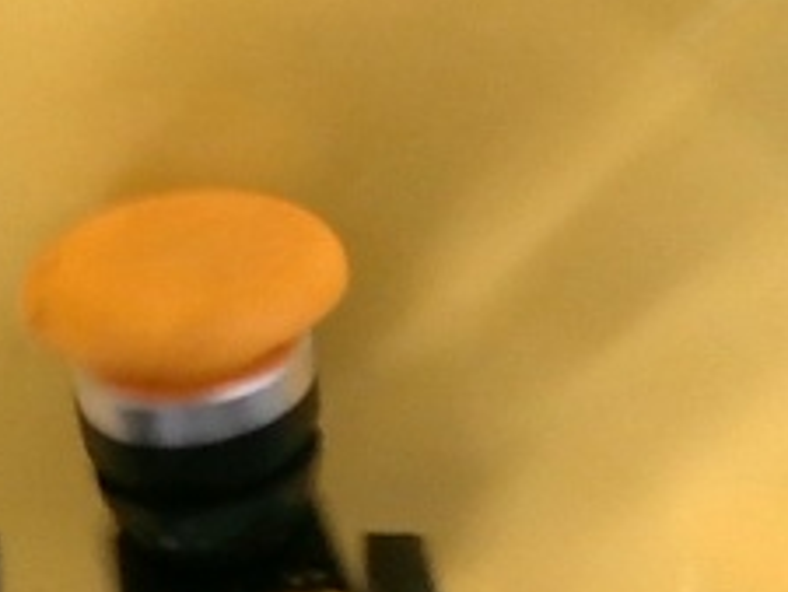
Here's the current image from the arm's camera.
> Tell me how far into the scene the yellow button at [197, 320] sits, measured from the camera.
It's about 14.4 centimeters away.
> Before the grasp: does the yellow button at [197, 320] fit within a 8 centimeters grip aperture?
Yes.
